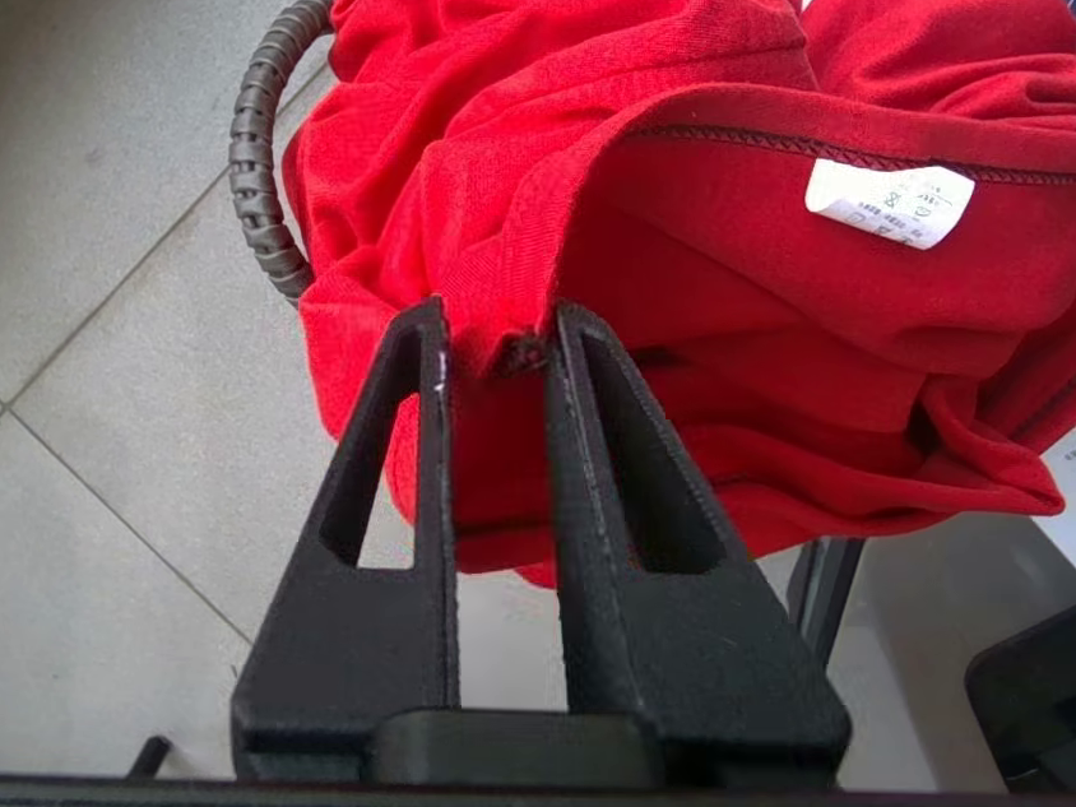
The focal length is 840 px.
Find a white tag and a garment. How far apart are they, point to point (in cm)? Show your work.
White tag: at (905, 203), depth ≈ 16.2 cm
Garment: at (593, 97), depth ≈ 16.5 cm
Difference across the image ≈ 6.4 cm
Depth difference = 16.5 − 16.2 = 0.3 cm
Straight-line distance = √(difference across the image² + depth difference²) = √(6.4² + 0.3²) = 6.4 cm
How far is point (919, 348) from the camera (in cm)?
18.1
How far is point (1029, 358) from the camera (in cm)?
20.6
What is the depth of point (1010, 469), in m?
0.192
